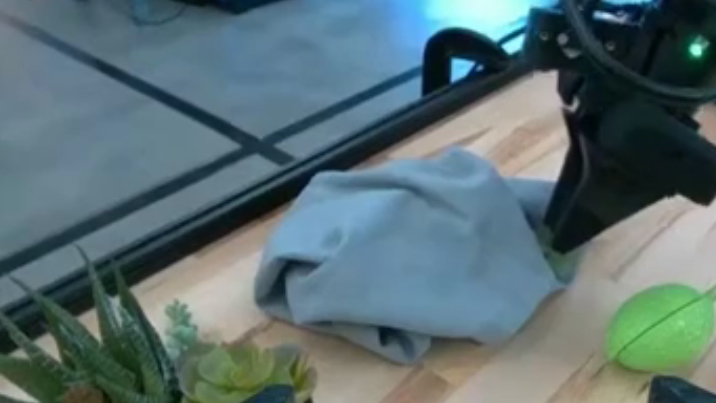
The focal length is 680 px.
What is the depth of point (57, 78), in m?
2.84
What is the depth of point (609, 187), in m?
0.39
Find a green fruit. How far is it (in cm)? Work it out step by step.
Pixel: (662, 328)
Edges: (610, 325), (713, 330)
Size in pixels = sqrt((713 - 610)^2 + (330 - 325)^2) = 103 px
Actual size ≈ 5.7 cm
Depth = focal length * actual size / size in pixels = 680 * 5.7 / 103 = 37.6 cm
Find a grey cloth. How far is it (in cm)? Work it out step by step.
Pixel: (402, 265)
Edges: (255, 287), (537, 237)
Size in pixels = sqrt((537 - 255)^2 + (287 - 237)^2) = 286 px
Actual size ≈ 18.3 cm
Depth = focal length * actual size / size in pixels = 680 * 18.3 / 286 = 43.5 cm
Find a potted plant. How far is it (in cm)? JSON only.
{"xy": [131, 389], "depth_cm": 27.9}
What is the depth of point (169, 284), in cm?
47.4
